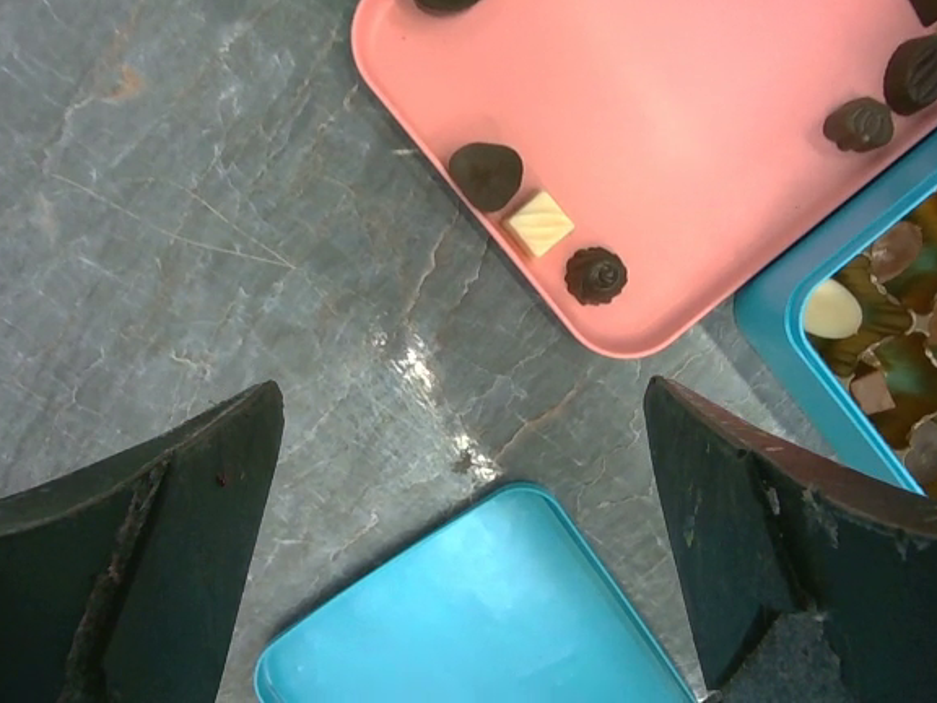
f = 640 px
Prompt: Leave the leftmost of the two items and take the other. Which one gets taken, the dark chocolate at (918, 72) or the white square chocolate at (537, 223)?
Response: the dark chocolate

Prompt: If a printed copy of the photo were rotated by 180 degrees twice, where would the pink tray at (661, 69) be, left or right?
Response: right

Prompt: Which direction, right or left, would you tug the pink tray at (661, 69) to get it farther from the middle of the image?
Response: right

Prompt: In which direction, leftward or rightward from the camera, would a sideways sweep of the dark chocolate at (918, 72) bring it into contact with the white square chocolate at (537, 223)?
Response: leftward

